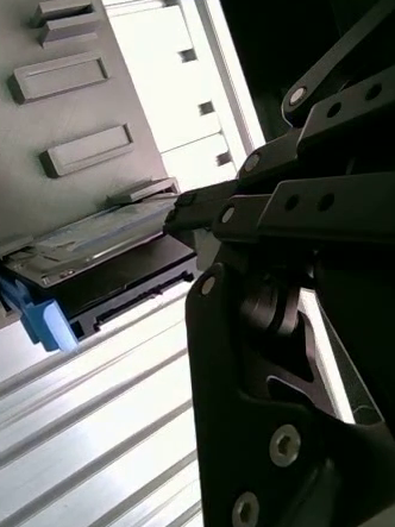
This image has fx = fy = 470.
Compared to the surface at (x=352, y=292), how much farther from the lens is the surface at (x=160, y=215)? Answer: Approx. 12.4 cm
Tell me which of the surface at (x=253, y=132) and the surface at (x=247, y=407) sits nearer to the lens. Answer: The surface at (x=247, y=407)
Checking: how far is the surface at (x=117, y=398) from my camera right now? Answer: Approx. 33.3 cm
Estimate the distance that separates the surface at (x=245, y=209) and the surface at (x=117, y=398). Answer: Approx. 25.4 cm
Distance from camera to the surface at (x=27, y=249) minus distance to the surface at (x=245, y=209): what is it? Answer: Approx. 14.9 cm
